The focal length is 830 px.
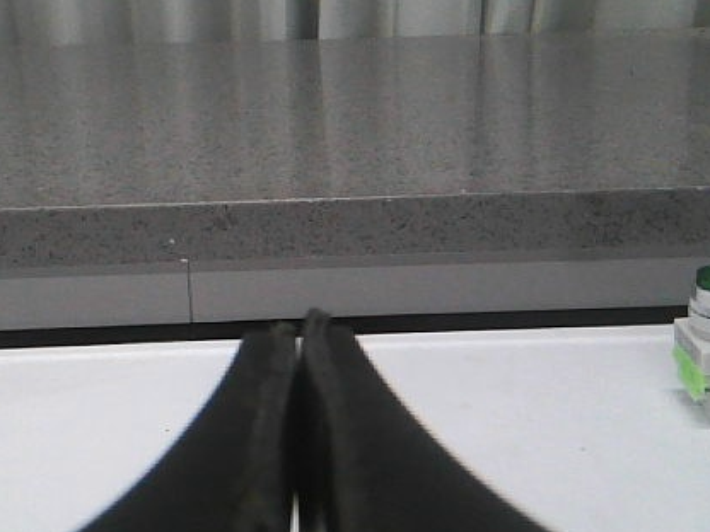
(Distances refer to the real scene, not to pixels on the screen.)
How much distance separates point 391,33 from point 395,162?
0.590m

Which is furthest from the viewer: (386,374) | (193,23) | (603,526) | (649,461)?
(193,23)

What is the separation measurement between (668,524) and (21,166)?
17.85 inches

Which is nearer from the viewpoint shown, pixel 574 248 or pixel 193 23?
pixel 574 248

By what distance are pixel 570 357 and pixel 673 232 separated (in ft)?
0.327

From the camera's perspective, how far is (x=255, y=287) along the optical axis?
541mm

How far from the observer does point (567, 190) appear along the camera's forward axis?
52.2cm

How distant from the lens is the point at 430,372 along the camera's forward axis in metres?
0.514

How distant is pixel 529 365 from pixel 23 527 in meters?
0.294

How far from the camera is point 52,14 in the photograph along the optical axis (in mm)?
1056

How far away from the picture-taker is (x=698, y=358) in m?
0.450

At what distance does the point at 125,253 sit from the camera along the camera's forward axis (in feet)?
1.676

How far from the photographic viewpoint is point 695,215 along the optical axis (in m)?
0.529

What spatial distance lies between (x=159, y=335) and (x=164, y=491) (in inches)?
19.16

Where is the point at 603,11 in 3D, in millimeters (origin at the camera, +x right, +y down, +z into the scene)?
(342, -352, 1159)

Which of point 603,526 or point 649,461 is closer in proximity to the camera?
point 603,526

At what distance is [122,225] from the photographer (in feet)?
1.652

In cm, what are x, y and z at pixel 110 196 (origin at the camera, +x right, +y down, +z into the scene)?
(-15.3, -4.3, 51.4)

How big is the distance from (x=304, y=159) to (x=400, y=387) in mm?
183

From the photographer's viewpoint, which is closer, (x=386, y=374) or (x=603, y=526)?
(x=603, y=526)

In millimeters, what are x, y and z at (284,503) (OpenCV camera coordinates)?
(-8, 25, 91)

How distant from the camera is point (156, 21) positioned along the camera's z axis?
3.572ft

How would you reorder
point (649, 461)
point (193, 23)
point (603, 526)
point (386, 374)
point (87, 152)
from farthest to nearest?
point (193, 23)
point (87, 152)
point (386, 374)
point (649, 461)
point (603, 526)
